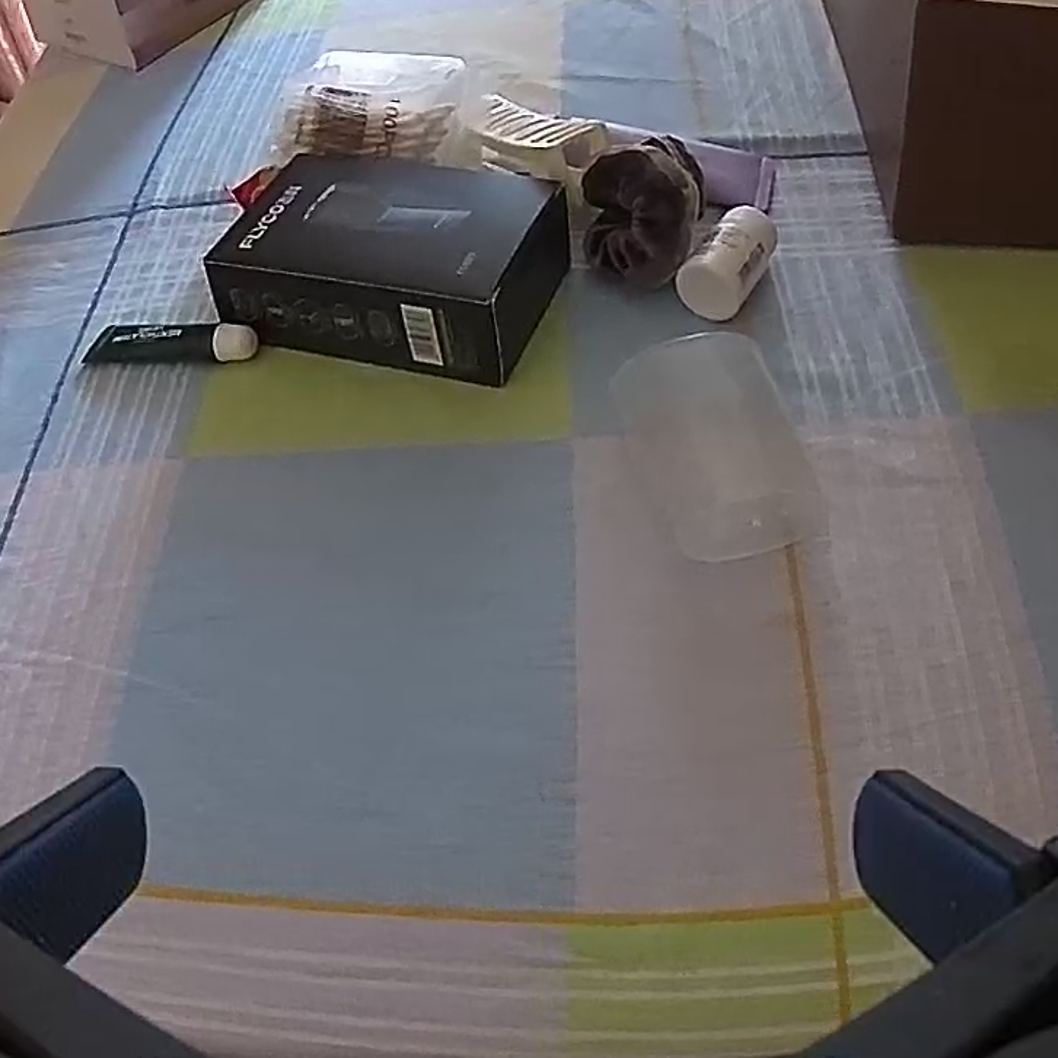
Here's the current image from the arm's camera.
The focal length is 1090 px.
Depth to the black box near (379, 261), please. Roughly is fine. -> 40 centimeters
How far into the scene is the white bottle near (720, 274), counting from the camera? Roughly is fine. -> 41 centimeters
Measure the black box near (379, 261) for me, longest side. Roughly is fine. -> 13 centimeters
